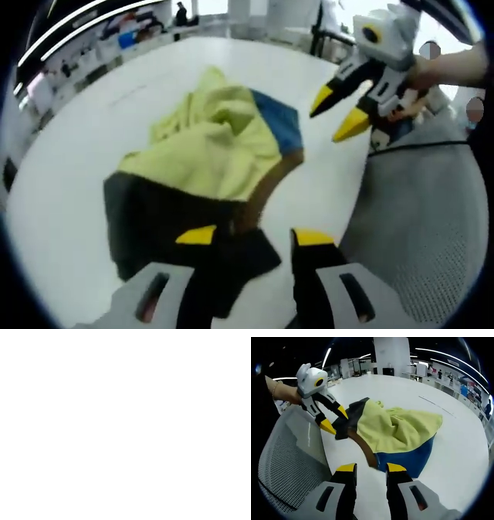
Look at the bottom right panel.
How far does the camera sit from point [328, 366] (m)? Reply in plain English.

Point [328, 366] lies at roughly 3.99 metres from the camera.

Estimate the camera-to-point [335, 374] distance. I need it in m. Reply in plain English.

From where the picture was taken, point [335, 374] is about 4.69 metres away.

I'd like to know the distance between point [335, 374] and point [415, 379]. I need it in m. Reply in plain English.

The 3D distance between point [335, 374] and point [415, 379] comes to 5.42 metres.

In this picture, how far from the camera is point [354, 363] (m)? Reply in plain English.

The z-distance from the camera to point [354, 363] is 4.62 metres.

